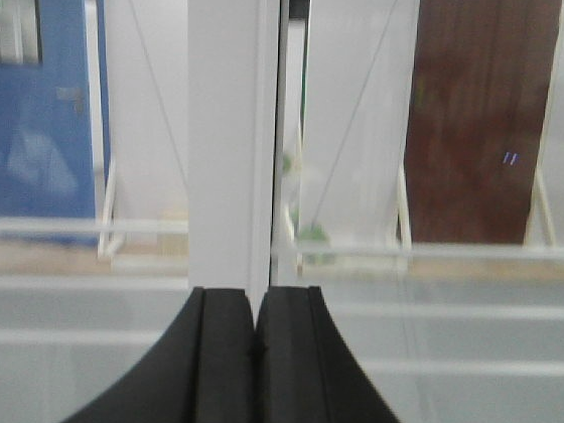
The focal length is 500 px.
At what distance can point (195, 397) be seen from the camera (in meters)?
0.077

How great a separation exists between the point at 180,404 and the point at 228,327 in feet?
0.075

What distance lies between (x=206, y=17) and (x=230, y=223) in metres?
0.187

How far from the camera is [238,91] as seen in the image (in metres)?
0.463

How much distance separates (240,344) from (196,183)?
14.77 inches

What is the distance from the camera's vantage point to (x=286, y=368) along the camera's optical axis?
0.083 m

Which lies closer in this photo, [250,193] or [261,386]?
[261,386]

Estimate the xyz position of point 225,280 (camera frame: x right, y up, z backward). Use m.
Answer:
(-0.056, -0.069, -0.496)

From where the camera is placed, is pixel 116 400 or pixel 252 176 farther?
pixel 252 176

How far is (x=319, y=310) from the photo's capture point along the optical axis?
0.330 ft

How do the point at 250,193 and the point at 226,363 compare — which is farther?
the point at 250,193

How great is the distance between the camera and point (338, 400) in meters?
0.076

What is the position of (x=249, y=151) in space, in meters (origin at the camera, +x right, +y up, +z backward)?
(-0.031, 0.056, -0.466)

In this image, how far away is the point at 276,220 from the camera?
0.506 m

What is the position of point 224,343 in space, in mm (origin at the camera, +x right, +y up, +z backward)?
(-10, -24, -90)

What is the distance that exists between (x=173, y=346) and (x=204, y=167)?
1.216 feet

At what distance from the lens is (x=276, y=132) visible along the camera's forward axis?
490 mm

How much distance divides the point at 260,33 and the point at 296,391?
411mm

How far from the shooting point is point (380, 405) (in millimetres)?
79

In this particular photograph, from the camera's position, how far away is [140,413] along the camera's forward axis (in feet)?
0.233
